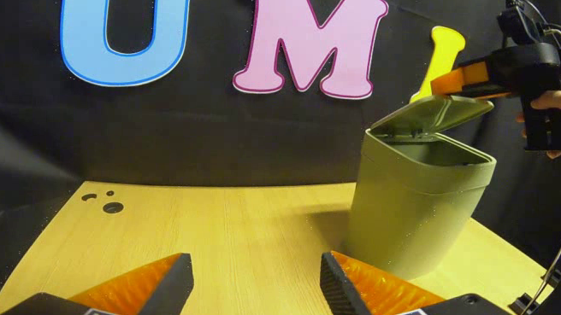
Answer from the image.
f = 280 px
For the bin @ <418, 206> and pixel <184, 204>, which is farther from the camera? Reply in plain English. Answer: Pixel <184, 204> is more distant.
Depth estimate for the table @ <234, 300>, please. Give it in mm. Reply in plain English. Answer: About 396 mm from the camera.
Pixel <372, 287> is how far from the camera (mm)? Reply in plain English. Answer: Pixel <372, 287> sits about 112 mm away.
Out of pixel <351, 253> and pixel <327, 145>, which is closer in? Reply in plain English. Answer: Pixel <351, 253>, by the look of it.
